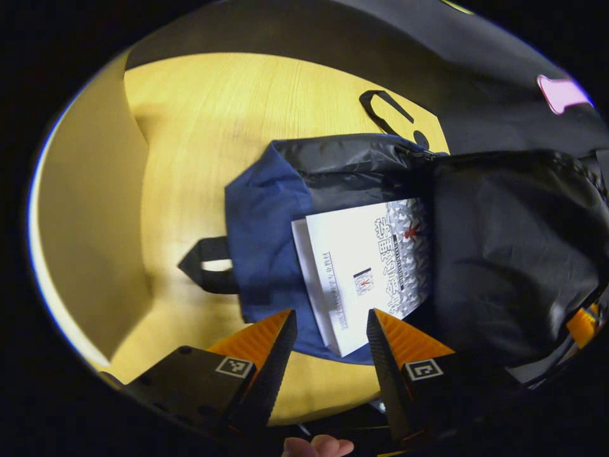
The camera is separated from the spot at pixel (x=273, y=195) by 18.9 cm.
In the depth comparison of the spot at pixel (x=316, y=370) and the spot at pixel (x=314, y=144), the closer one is the spot at pixel (x=314, y=144).
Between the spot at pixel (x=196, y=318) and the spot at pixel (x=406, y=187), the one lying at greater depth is the spot at pixel (x=406, y=187).
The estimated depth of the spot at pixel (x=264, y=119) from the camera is 22.1 cm.
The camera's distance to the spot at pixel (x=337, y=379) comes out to 24.4 cm.
